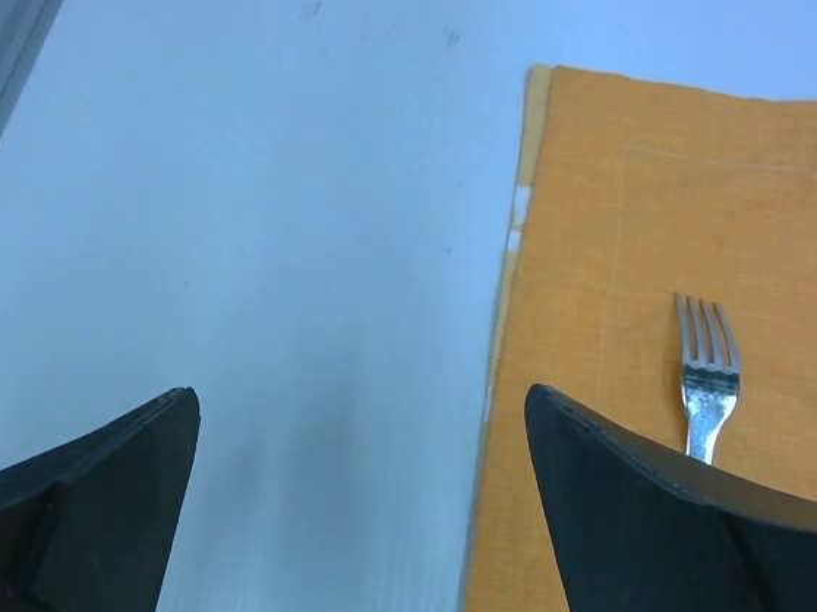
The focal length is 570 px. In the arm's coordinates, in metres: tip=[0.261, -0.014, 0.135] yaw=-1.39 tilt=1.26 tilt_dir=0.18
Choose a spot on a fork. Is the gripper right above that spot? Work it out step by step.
Fork: at (707, 379)
Going straight down, the gripper lands at: (365, 471)
Error right in the image ≈ 0.157 m
Error up in the image ≈ 0.038 m
Image right, in the arm's axes = (cos(yaw), sin(yaw)) = (cos(-1.39), sin(-1.39)) = (0.180, -0.984)
Image up, in the arm's axes = (-sin(yaw), cos(yaw)) = (0.984, 0.180)
Move = error right · image right + error up · image up = 0.157 · (0.180, -0.984) + 0.038 · (0.984, 0.180) = (0.066, -0.148) m
Goal = tip + move = (0.261, -0.014) + (0.066, -0.148) = (0.327, -0.162) m
Length of the move = √(0.066² + (-0.148)²) = 0.162 m
Lined up (within 0.02 m)? 0.162 ≥ 0.02, so no
